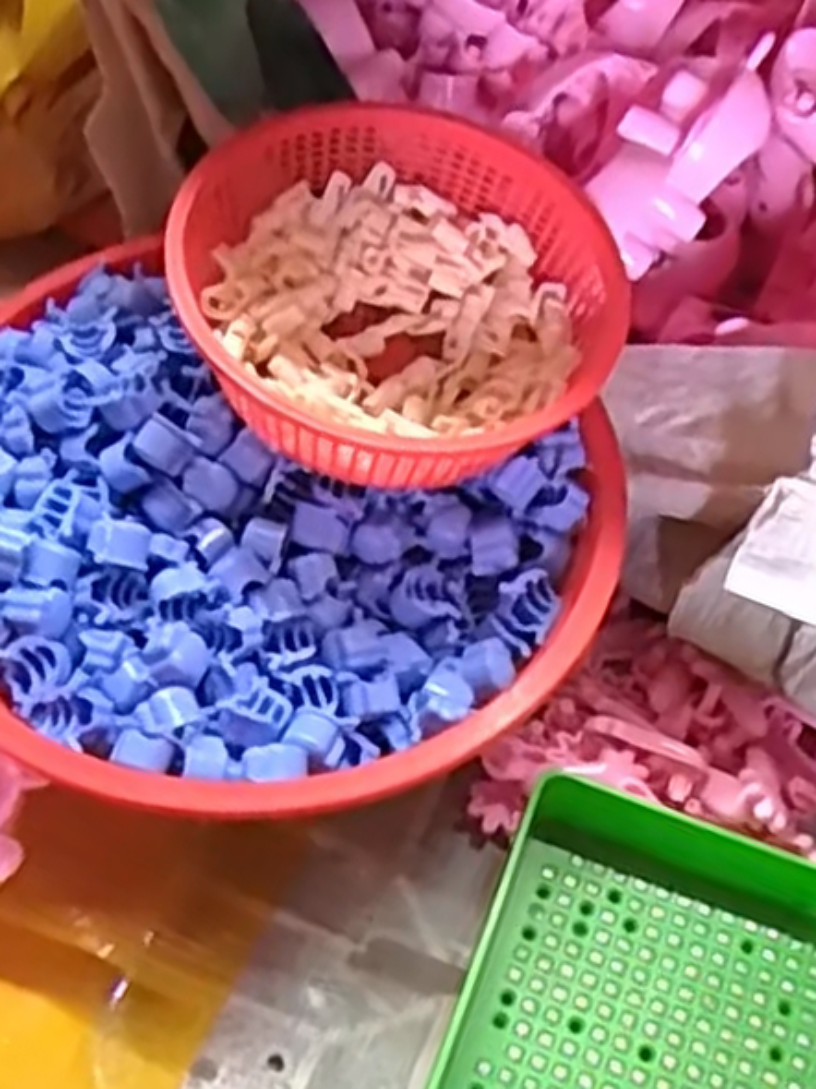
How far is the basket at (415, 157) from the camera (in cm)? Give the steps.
Edge pixels: (169, 294), (628, 294)
Real span ≈ 14.7 cm
Span in pixels = 628 - 169 = 459 px
Focal length ≈ 1220 px
Distance = focal length * real span / span in pixels = 1220 * 14.7 / 459 = 39.1 cm
